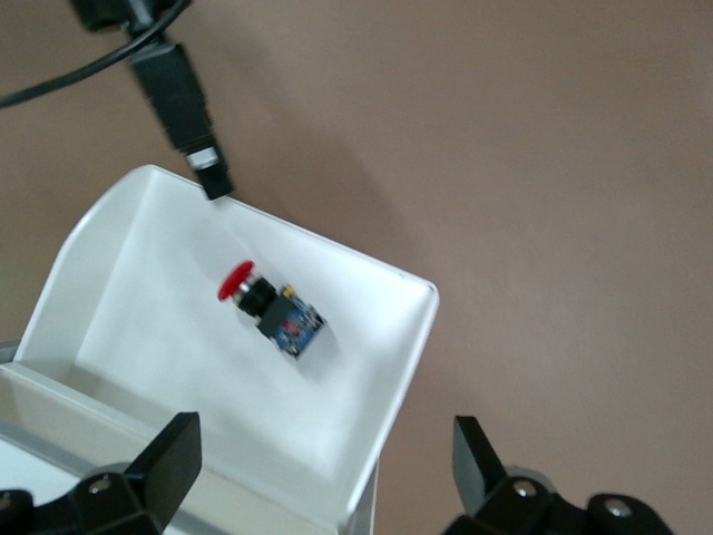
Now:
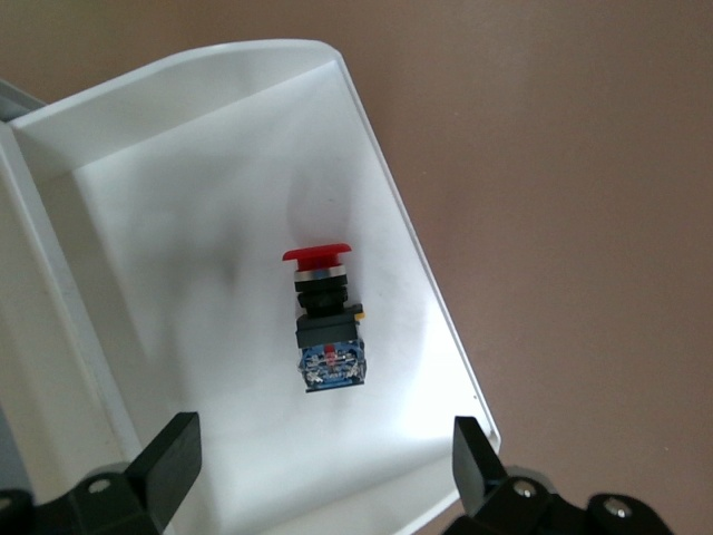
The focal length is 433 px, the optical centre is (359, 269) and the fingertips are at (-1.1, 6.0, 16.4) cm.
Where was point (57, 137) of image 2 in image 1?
[46, 348]
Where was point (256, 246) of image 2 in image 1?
[205, 308]
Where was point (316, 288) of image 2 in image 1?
[249, 297]
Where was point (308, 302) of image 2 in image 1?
[253, 310]
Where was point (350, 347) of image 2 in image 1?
[296, 312]
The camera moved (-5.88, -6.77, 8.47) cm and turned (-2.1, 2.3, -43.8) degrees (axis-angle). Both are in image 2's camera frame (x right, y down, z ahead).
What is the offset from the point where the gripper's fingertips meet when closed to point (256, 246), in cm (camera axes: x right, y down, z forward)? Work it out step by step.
Match in image 1: (205, 308)
Lens distortion: small
With the camera's turn undone = (205, 308) rotated by (2.1, -2.3, 43.8) degrees = (208, 168)
Disparity in y = 168 - 246 = -78 px
Pixels from centre = 168 - 269 = -101 px
Depth = (focal length * move down - pixels from centre * move ahead) / disparity = (433 * (-6.77) - (-101) * 8.47) / (-78) = (-2931.41 - (-855.47)) / (-78) = -2075.94 / (-78) = 26.6 cm
Right of the camera = (x - centre x) * depth / focal length = (256 - 359) * 26.6 / 433 = -6.3 cm
Down from the camera = (y - centre y) * depth / focal length = (246 - 269) * 26.6 / 433 = -1.4 cm
From the fingertips = (right, down, depth) - fingertips = (-6.3, -1.4, 26.6) - (-1.1, 6.0, 16.4) = (-5.2, -7.4, 10.2) cm
If I closed now, would that point be between the fingertips? no
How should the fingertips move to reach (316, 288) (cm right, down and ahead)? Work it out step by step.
Match in image 1: (249, 297)
Lens distortion: small
With the camera's turn undone = (249, 297) rotated by (2.1, -2.3, 43.8) degrees = (249, 191)
Disparity in y = 191 - 288 = -97 px
Pixels from centre = 191 - 269 = -78 px
Depth = (focal length * move down - pixels from centre * move ahead) / disparity = (433 * (-6.77) - (-78) * 8.47) / (-97) = (-2931.41 - (-660.66)) / (-97) = -2270.75 / (-97) = 23.4 cm
Right of the camera = (x - centre x) * depth / focal length = (316 - 359) * 23.4 / 433 = -2.3 cm
Down from the camera = (y - centre y) * depth / focal length = (288 - 269) * 23.4 / 433 = 1.0 cm
From the fingertips = (right, down, depth) - fingertips = (-2.3, 1.0, 23.4) - (-1.1, 6.0, 16.4) = (-1.2, -5.0, 7.0) cm
If I closed now, would that point be between the fingertips? no
